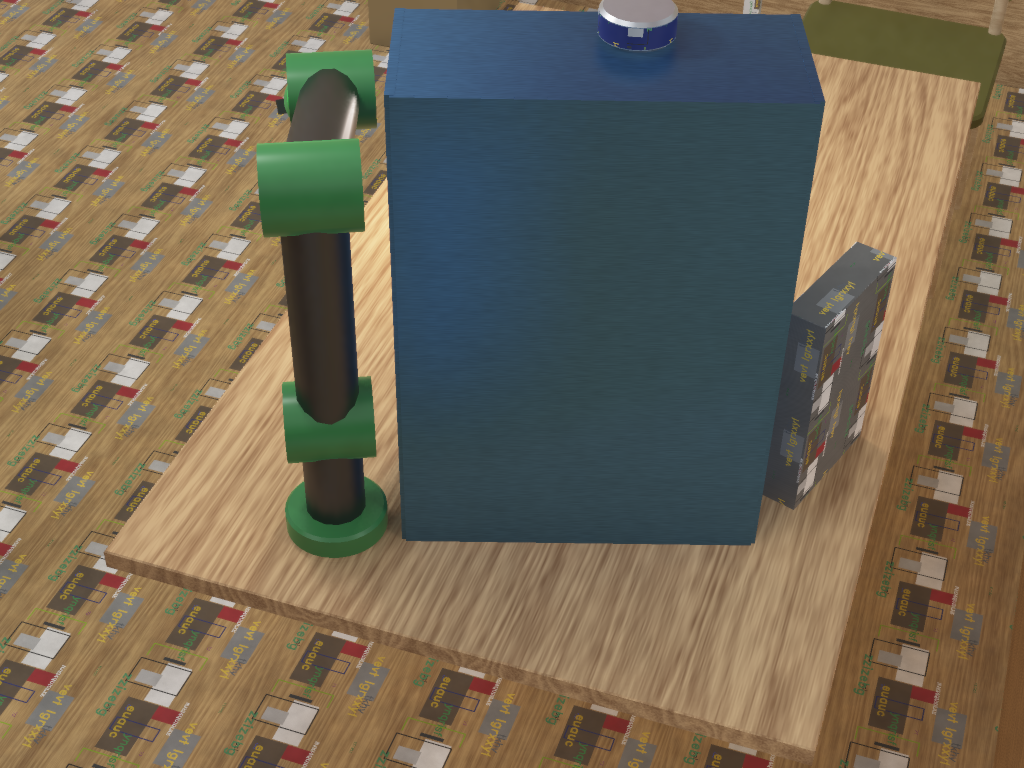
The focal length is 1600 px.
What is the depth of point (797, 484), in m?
2.062
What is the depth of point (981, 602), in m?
2.863
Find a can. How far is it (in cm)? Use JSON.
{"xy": [637, 24], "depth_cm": 168.3}
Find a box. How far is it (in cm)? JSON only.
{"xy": [827, 371], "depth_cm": 196.8}
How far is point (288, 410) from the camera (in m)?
1.895
